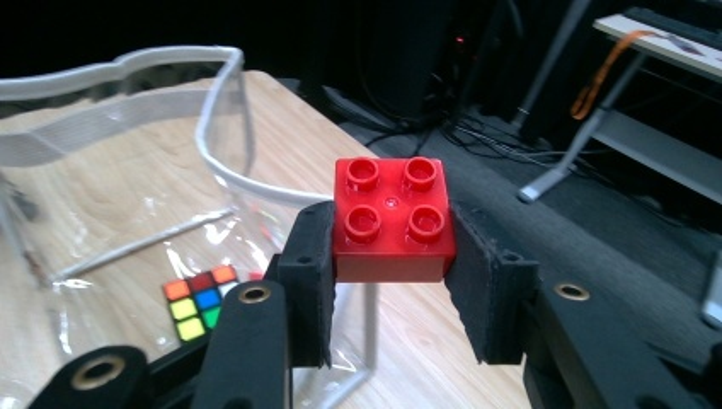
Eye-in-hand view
Depth comparison between point <217, 104> and point <222, 190>: which is farther? Point <222, 190>, it's more distant.
Distance between point <373, 38> and point <154, 142> please 51.3in or so.
Need depth of point <699, 355> from the camera. Point <699, 355> sits about 47.9in away.
Along the camera's viewing axis, how much farther is point <373, 38> than point <154, 142>? That's about 42.9in.
So which is further, point <252, 217> or point <555, 23>? Farther: point <555, 23>
